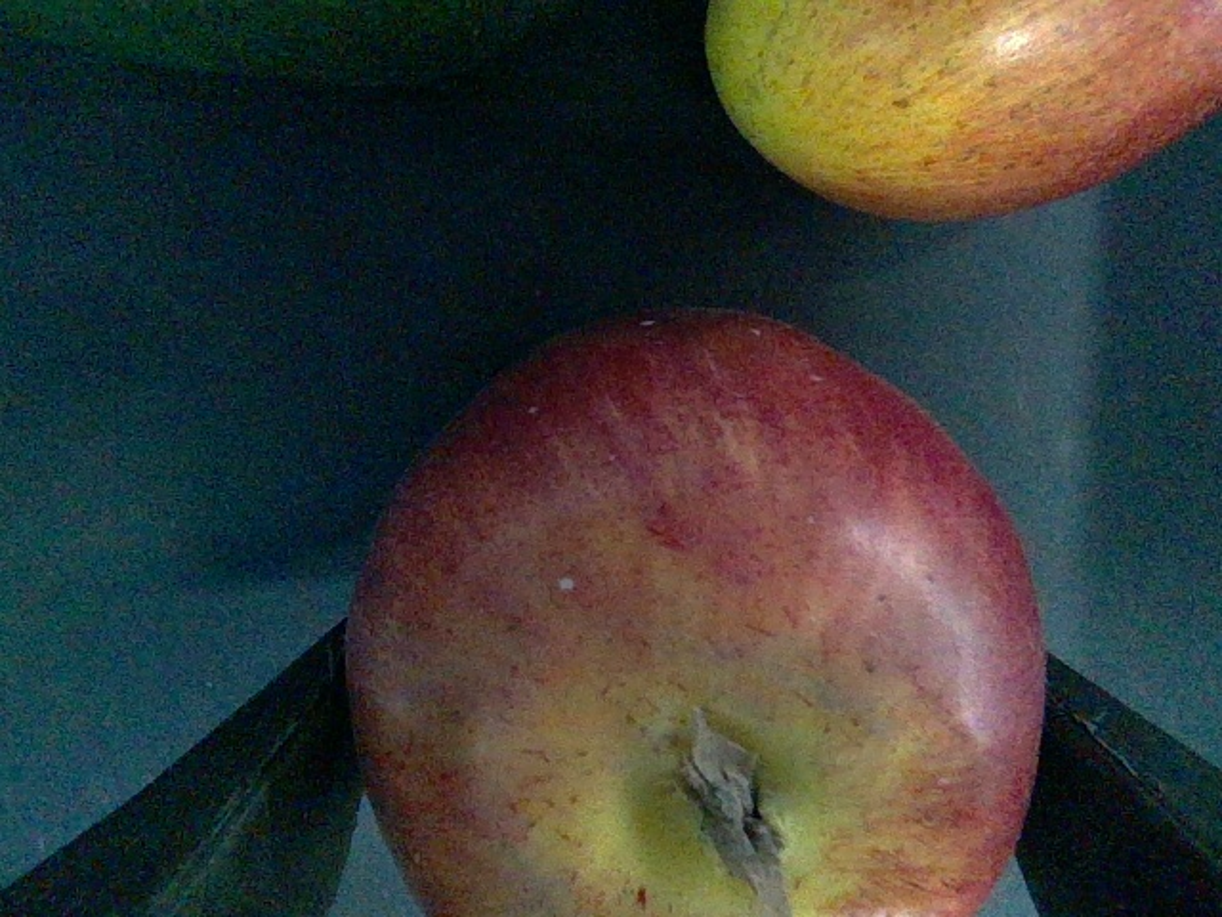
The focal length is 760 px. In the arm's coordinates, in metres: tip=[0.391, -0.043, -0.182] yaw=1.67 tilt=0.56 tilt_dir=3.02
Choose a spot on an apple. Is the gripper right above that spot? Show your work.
Apple: pixel (697, 575)
Spot straight below the gripper: (670, 638)
Offset right in the picture ≈ -0.007 m (measured parallel to the ground, though from here the point appears right of the landing spot)
Offset up in the picture ≈ 0.013 m
Picture right, in the arm's axes = (cos(yaw), sin(yaw)) = (cos(1.67), sin(1.67)) = (-0.099, 0.995)
Picture up, in the arm's axes = (-sin(yaw), cos(yaw)) = (-0.995, -0.099)
Move = offset right · picture right + offset up · picture up = -0.007 · (-0.099, 0.995) + 0.013 · (-0.995, -0.099) = (-0.012, -0.008) m
New position = tip + move = (0.391, -0.043) + (-0.012, -0.008) = (0.379, -0.051) m
Distance to move = √((-0.012)² + (-0.008)²) = 0.014 m
Lined up (within 0.02 m)? 0.014 < 0.02, so yes
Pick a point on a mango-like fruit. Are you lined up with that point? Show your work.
Mango-like fruit: pixel (974, 98)
Spot straight below the gripper: (670, 638)
Offset right in the picture ≈ 0.025 m
Offset up in the picture ≈ 0.061 m
Picture right, in the arm's axes = (cos(yaw), sin(yaw)) = (cos(1.67), sin(1.67)) = (-0.099, 0.995)
Picture up, in the arm's axes = (-sin(yaw), cos(yaw)) = (-0.995, -0.099)
Move = offset right · picture right + offset up · picture up = 0.025 · (-0.099, 0.995) + 0.061 · (-0.995, -0.099) = (-0.063, 0.019) m
New position = tip + move = (0.391, -0.043) + (-0.063, 0.019) = (0.328, -0.024) m
Distance to move = √((-0.063)² + 0.019²) = 0.066 m
Lined up (within 0.02 m)? 0.066 ≥ 0.02, so no
